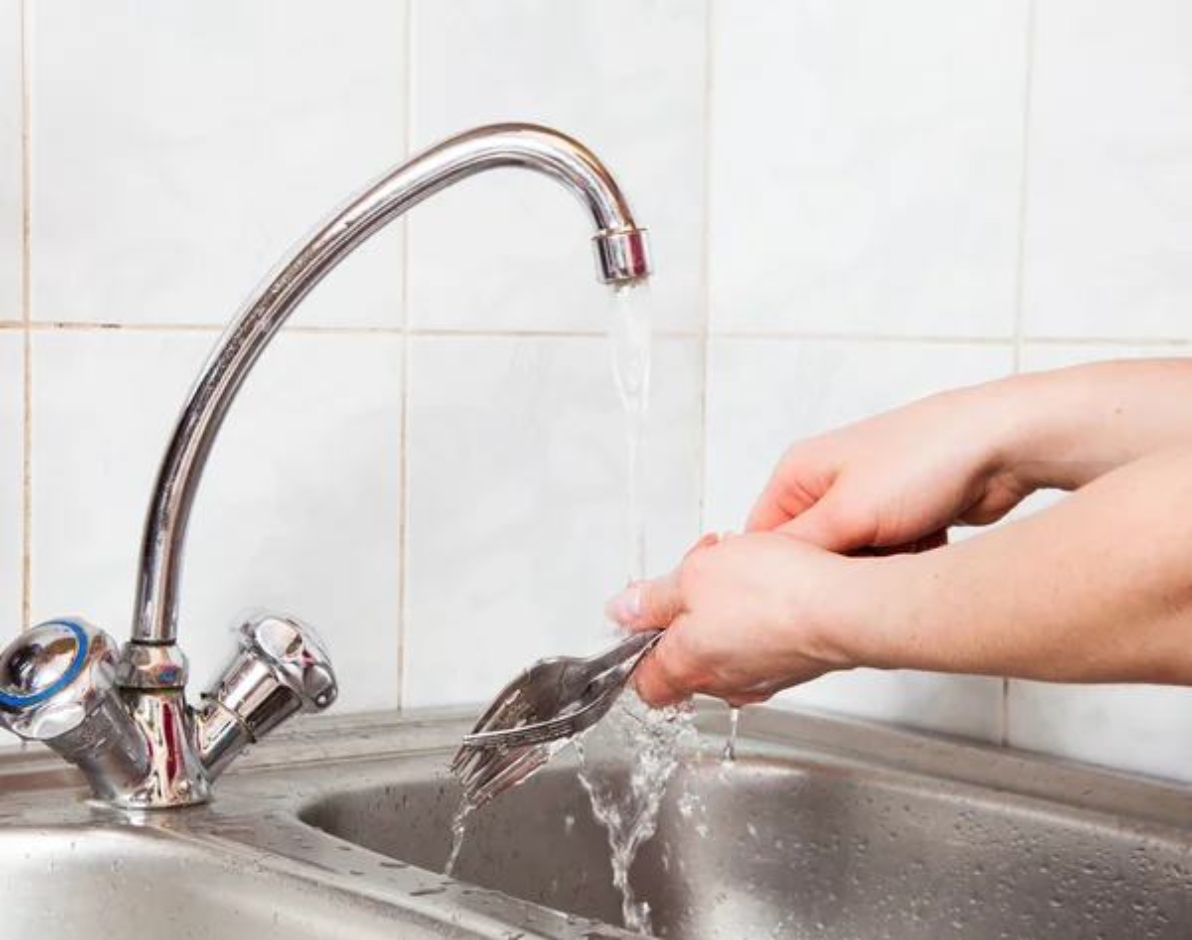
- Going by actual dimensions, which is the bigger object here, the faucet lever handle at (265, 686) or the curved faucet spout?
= curved faucet spout
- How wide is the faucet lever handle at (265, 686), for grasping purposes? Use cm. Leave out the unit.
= 4.5
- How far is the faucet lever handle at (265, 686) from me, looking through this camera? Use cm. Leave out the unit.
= 115.1
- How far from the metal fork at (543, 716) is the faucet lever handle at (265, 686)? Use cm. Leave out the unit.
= 16.8
